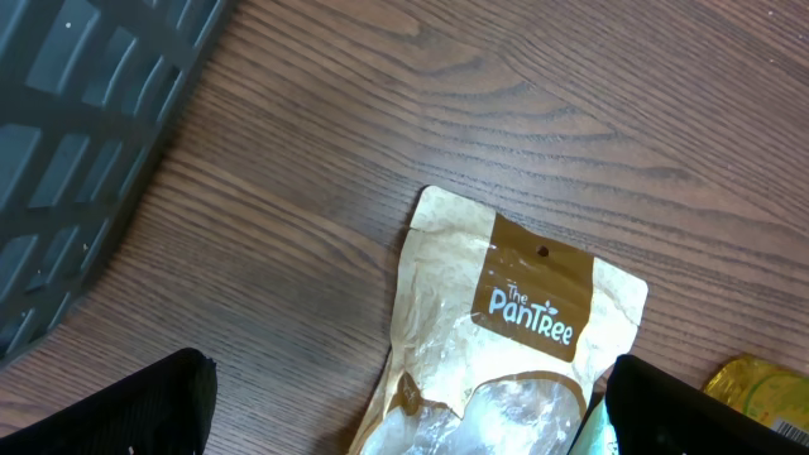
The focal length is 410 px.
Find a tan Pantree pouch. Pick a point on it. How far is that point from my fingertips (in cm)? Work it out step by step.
Where the fingertips would meet: pixel (401, 374), depth ≈ 9.5 cm
Tan Pantree pouch: pixel (518, 310), depth ≈ 21.4 cm
Forward = object depth - fingertip depth = 21.4 - 9.5 = 11.9 cm
Right of the fingertips ≈ 6.0 cm
Down from the fingertips ≈ 0.9 cm
Straight-line distance = sqrt(forward^2 + right^2 + down^2) = sqrt(11.9^2 + 6.0^2 + 0.9^2) = 13.4 cm
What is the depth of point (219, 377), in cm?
23.4
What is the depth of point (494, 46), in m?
0.233
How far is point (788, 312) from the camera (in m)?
0.266
